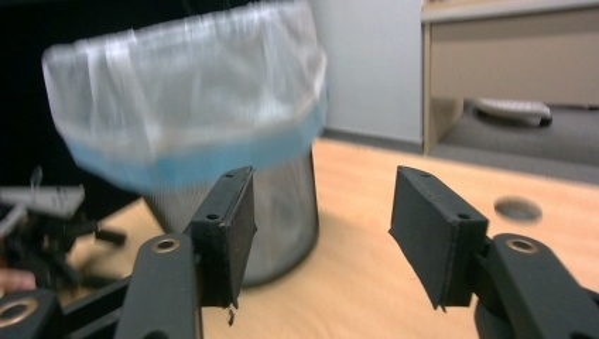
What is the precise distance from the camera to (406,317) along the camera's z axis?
0.288 m

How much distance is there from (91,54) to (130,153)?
0.068 m

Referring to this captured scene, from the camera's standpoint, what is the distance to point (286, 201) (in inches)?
12.85

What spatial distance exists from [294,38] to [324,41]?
5.234ft

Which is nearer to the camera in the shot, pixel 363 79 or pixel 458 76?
pixel 458 76

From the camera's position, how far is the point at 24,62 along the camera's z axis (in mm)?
1012

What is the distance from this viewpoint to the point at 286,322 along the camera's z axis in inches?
12.07

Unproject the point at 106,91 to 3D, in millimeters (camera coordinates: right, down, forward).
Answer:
(-127, -52, 201)

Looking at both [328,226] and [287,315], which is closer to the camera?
[287,315]

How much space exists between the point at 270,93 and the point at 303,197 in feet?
0.511

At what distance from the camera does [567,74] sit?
112.1 centimetres

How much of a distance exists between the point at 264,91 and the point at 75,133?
0.156 metres

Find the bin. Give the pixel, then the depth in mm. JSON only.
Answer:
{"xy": [212, 141], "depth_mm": 216}

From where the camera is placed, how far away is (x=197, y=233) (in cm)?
7.1

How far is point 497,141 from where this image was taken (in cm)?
159.8

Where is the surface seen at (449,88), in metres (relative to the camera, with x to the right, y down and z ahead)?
(0.703, -0.377, 1.421)

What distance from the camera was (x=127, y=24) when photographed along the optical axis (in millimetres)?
1207
